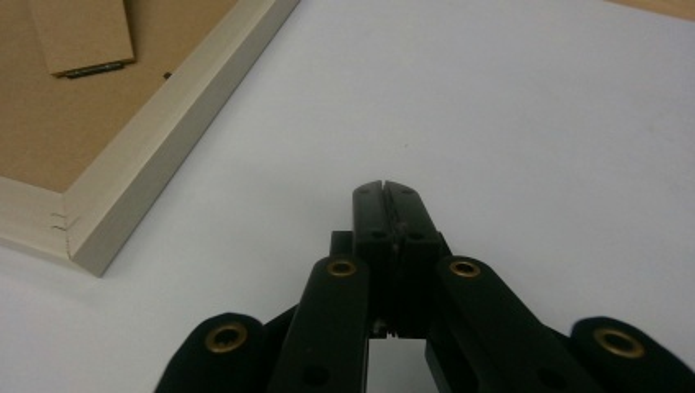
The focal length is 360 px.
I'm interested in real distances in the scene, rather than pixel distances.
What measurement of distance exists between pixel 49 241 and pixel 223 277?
66 mm

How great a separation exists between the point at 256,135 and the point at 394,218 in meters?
0.121

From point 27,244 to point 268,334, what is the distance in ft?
0.432

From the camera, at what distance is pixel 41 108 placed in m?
0.191

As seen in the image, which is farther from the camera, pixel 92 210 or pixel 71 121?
pixel 71 121

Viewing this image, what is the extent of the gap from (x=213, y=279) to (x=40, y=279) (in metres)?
0.069

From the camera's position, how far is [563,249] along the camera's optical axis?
0.150 meters

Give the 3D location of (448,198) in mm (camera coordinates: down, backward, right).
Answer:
(1, -164, 47)

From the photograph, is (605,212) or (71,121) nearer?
(605,212)

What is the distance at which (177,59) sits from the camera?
0.700 ft

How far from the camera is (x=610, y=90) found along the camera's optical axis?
0.208 m

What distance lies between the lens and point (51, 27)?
207 mm

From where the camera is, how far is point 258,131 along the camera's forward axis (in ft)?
0.613

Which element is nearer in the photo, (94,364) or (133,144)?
(94,364)

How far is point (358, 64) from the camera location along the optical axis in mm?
218

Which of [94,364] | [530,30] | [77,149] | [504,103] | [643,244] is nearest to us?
[94,364]

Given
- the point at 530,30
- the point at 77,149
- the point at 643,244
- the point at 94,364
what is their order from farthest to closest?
the point at 530,30
the point at 77,149
the point at 643,244
the point at 94,364

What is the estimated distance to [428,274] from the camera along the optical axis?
76mm

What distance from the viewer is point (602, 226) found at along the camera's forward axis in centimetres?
15.7

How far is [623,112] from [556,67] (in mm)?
46

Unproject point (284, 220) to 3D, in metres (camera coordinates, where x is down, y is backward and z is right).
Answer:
(0.011, -0.157, -0.028)

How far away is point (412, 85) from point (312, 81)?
0.059 meters

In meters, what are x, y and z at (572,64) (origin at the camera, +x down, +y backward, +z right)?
(-0.082, -0.221, 0.141)
